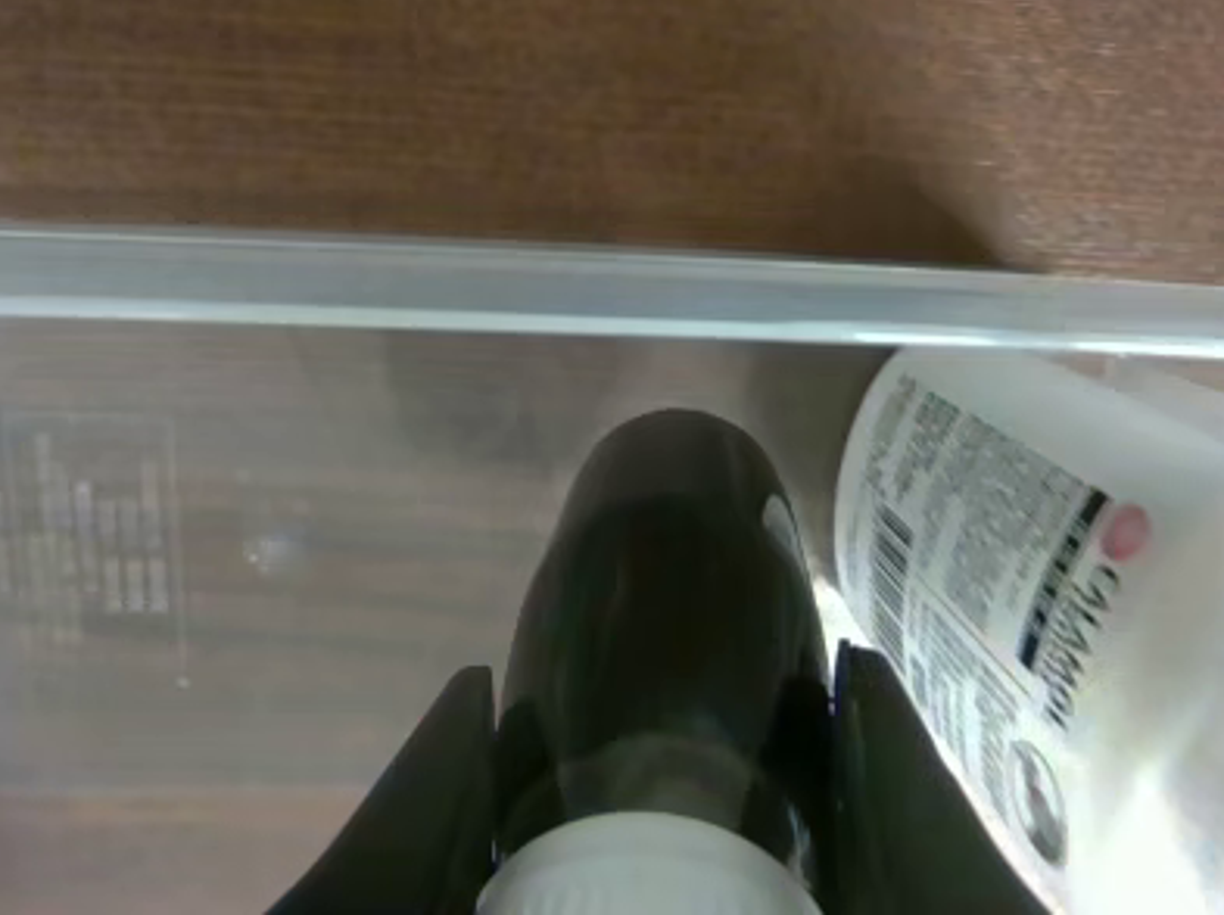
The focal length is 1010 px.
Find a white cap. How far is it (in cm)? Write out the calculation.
Location: (627, 863)
Edges: (506, 863), (780, 863)
Size in the image = 780 - 506 = 274 px
Actual size: about 1.9 cm
Depth = focal length * actual size / size in the image = 1010 * 1.9 / 274 = 7.0 cm
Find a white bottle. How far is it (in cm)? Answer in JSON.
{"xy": [1138, 608], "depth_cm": 10.6}
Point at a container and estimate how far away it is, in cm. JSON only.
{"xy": [94, 493], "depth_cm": 18.9}
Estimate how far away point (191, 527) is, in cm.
19.2
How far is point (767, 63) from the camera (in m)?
0.182
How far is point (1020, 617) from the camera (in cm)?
12.5
